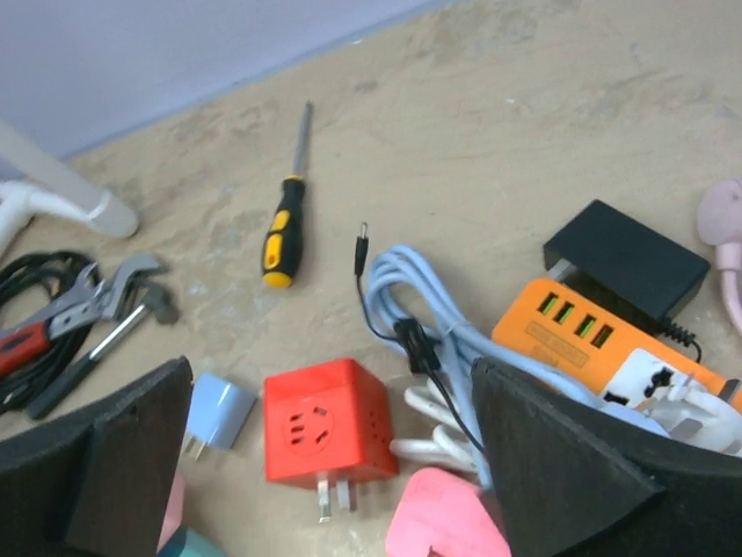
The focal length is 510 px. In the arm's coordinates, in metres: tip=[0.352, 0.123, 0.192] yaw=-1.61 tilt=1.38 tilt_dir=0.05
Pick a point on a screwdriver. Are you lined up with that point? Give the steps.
Screwdriver: pixel (283, 238)
Going straight down, the gripper lands at: (460, 473)
Gap right in the picture ~ -0.107 m
Gap up in the picture ~ 0.176 m
Picture right, in the arm's axes = (cos(yaw), sin(yaw)) = (cos(-1.61), sin(-1.61)) = (-0.039, -0.999)
Picture up, in the arm's axes = (-sin(yaw), cos(yaw)) = (0.999, -0.039)
Move = gap right * picture right + gap up * picture up = -0.107 * (-0.039, -0.999) + 0.176 * (0.999, -0.039) = (0.180, 0.100) m
Goal = tip + move = (0.352, 0.123) + (0.180, 0.100) = (0.532, 0.223) m
Distance to move = sqrt(0.180**2 + 0.100**2) = 0.206 m
Lined up (within 0.02 m)? 0.206 >= 0.02, so no
